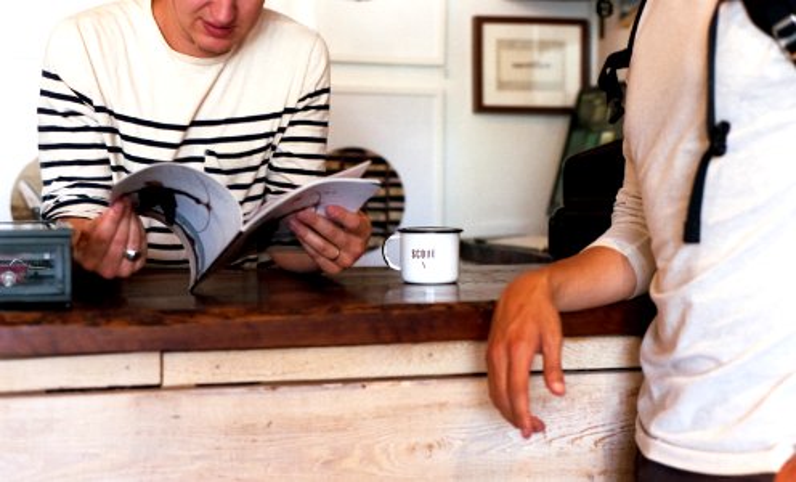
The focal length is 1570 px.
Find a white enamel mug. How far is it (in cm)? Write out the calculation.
Pixel: (426, 254)
Edge pixels: (382, 251), (458, 257)
Size in pixels = √((458 − 382)² + (257 − 251)²) = 76 px
Actual size ≈ 10.6 cm
Depth = focal length × actual size ÷ size in pixels = 1570 × 10.6 ÷ 76 = 219.0 cm
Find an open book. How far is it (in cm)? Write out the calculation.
Pixel: (223, 214)
Edge pixels: (111, 198), (377, 188)
Size in pixels = √((377 − 111)² + (198 − 188)²) = 266 px
Actual size ≈ 34.6 cm
Depth = focal length × actual size ÷ size in pixels = 1570 × 34.6 ÷ 266 = 204.2 cm
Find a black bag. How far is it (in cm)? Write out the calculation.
Pixel: (586, 198)
Edge pixels: (556, 259), (615, 140)
Size in pixels = √((615 − 556)² + (259 − 140)²) = 133 px
Actual size ≈ 19.9 cm
Depth = focal length × actual size ÷ size in pixels = 1570 × 19.9 ÷ 133 = 234.9 cm
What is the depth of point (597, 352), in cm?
201.1
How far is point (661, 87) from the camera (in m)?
1.81
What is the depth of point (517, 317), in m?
1.86
